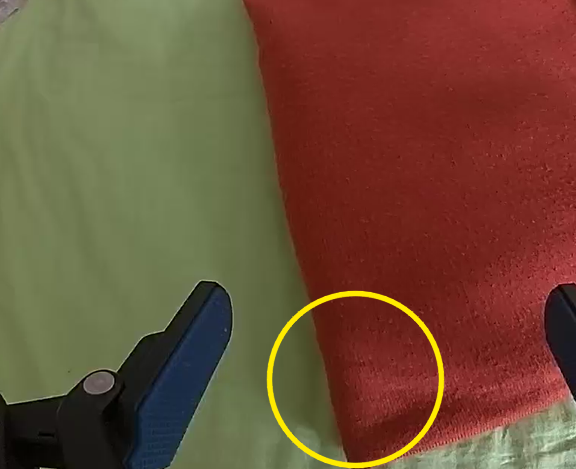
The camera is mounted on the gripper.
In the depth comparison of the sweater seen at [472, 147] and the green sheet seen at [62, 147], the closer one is the sweater.
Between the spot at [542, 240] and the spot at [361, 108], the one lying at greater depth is the spot at [361, 108].
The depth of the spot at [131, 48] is 28.9cm.
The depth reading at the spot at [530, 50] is 20.9cm.
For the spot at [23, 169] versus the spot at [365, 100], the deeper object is the spot at [23, 169].
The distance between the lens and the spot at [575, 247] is 17.5cm.
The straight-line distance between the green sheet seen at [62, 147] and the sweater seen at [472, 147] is 24.3cm.
